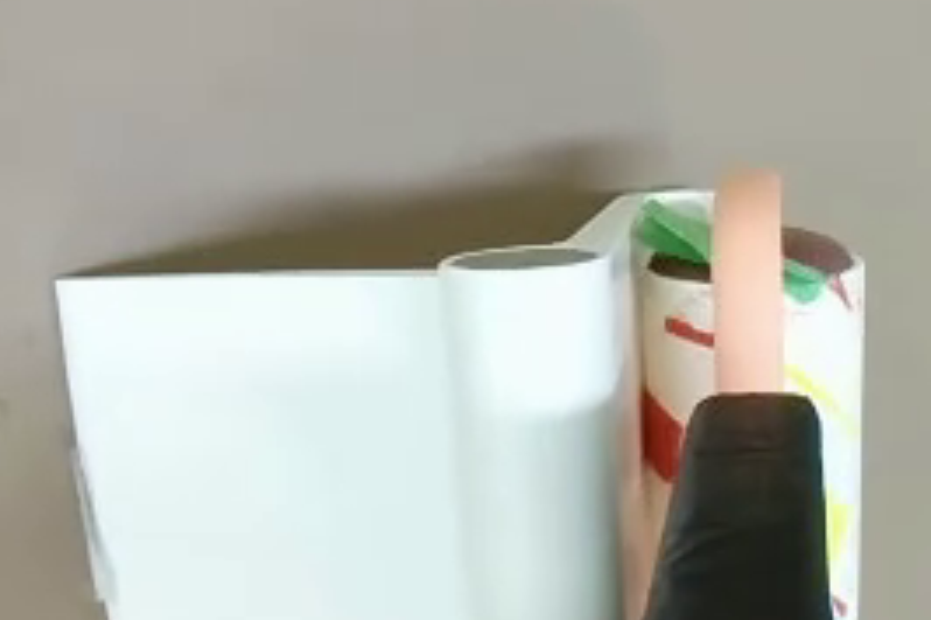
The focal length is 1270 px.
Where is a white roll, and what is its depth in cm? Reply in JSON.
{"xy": [540, 317], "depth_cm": 18.0}
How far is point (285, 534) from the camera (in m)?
0.221
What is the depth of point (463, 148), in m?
0.261
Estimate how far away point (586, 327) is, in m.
0.183
